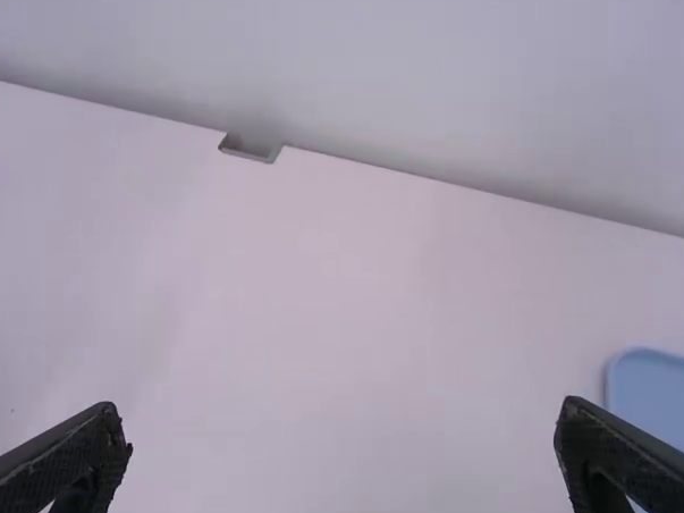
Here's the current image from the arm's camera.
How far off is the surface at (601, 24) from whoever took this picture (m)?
0.337 m
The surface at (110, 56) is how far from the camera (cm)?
48.3 cm
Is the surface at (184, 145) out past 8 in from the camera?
Yes
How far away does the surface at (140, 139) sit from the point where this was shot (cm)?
47.6 cm
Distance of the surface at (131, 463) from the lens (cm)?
29.4 cm
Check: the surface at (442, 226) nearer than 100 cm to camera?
Yes
